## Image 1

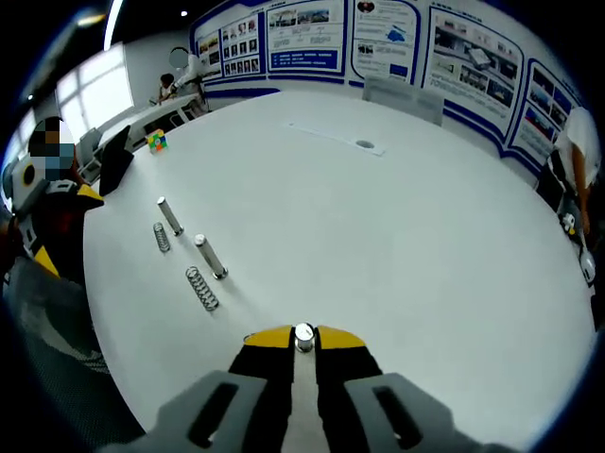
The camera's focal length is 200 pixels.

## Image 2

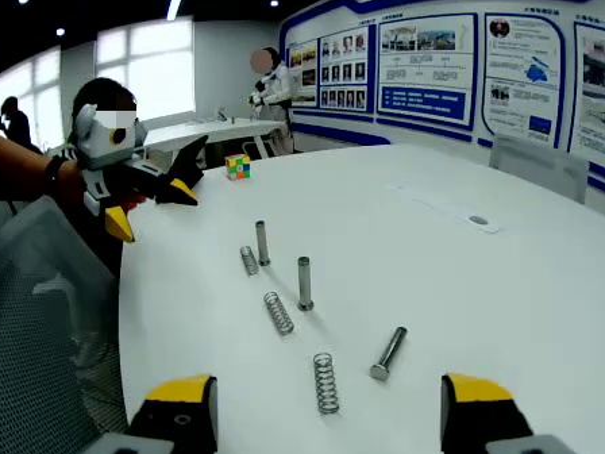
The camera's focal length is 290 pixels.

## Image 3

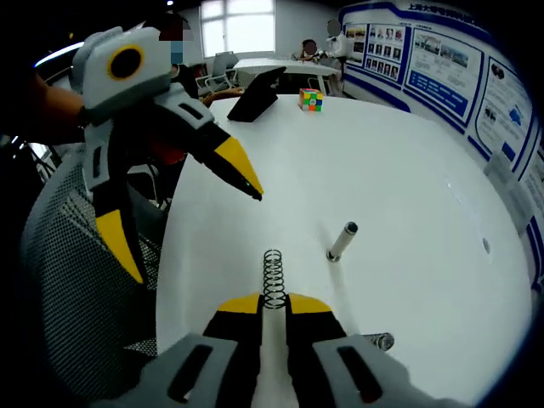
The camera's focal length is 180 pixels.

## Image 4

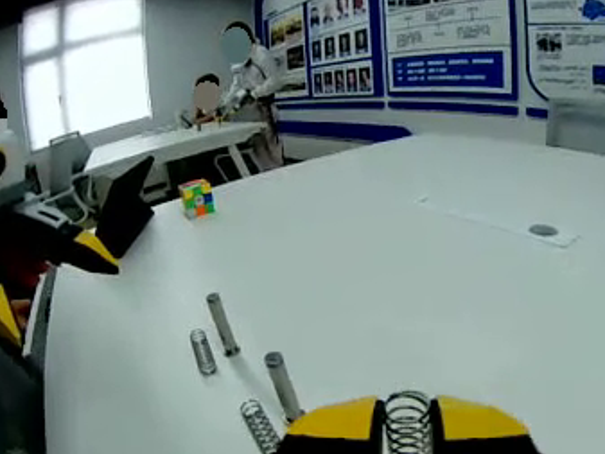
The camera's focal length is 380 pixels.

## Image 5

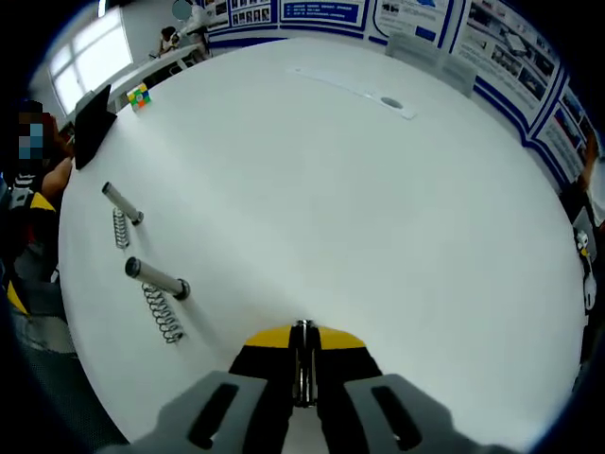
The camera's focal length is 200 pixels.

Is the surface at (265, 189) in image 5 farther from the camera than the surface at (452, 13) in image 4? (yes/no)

no

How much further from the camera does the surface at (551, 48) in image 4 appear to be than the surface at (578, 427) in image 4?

roughly 1.462 m

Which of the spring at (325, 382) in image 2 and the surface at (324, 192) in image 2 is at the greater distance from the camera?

the surface at (324, 192) in image 2

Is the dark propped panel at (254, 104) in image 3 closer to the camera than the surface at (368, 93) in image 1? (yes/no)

yes

